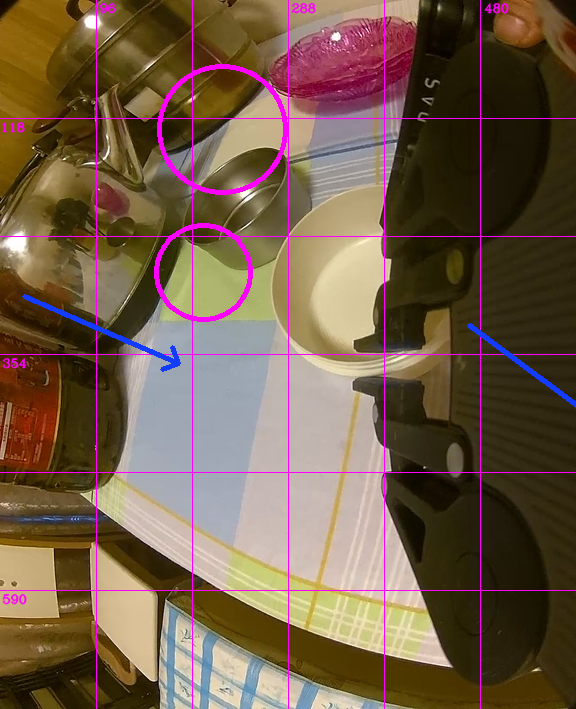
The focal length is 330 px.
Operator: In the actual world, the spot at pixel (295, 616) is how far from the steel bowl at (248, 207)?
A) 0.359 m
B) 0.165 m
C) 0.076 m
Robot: A
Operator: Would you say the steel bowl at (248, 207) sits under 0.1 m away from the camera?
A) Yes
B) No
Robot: B
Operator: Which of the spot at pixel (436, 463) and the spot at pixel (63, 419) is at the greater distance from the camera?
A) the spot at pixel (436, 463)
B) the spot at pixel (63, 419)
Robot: B
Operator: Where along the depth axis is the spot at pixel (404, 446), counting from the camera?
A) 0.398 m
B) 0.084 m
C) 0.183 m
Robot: B
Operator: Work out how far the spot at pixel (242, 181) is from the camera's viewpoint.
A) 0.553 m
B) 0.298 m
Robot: B
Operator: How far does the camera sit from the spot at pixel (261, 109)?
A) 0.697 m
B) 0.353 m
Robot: B
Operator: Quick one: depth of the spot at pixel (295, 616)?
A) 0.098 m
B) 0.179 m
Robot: B
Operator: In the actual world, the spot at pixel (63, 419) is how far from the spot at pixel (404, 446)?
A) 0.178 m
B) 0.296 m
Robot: B
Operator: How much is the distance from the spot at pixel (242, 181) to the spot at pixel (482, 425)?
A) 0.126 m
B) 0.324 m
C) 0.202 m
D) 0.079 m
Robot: B
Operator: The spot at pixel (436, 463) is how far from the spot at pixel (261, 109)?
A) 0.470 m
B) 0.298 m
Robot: A
